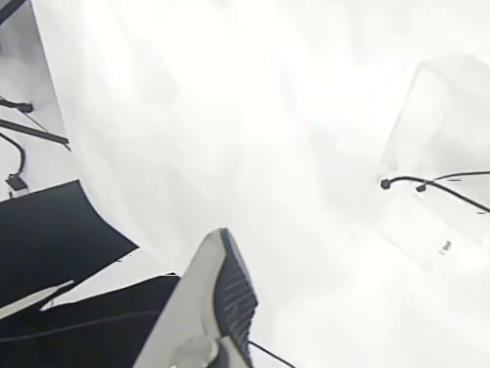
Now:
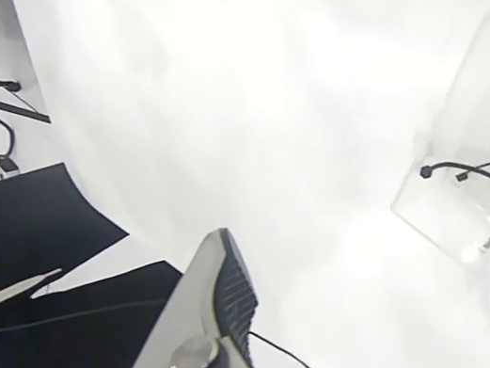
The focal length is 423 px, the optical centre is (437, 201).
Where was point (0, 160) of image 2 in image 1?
[10, 179]
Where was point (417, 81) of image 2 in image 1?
[382, 110]
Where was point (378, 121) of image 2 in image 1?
[352, 143]
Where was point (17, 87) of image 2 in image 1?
[29, 108]
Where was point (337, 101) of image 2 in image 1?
[318, 126]
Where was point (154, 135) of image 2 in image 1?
[163, 155]
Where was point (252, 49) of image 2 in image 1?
[248, 82]
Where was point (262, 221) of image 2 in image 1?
[257, 231]
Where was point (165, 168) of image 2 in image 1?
[172, 185]
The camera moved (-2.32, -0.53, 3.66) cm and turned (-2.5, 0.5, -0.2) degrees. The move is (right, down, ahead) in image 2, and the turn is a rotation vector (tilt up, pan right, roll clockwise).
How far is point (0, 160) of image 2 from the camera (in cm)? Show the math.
In image 1: (10, 179)
Lens distortion: small
Corrected for the turn = (10, 179) rotated by (2.5, -0.5, 0.2) degrees = (1, 159)
Shift in x = 1 - 0 = 1 px, too small to triangulate
Depth ≈ 272.6 cm
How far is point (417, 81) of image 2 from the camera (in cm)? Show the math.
In image 1: (382, 110)
Lens distortion: small
Corrected for the turn = (382, 110) rotated by (2.5, -0.5, 0.2) degrees = (378, 90)
Shift in x = 378 - 417 = -39 px
Pixels from centre = 378 - 437 = -59 px
Depth = (focal length × move right - pixels from centre × move ahead) / shift = (423 × (-2.32) - (-59) × 3.66) / (-39) = (-981.36 - (-215.94)) / (-39) = -765.42 / (-39) = 19.6 cm
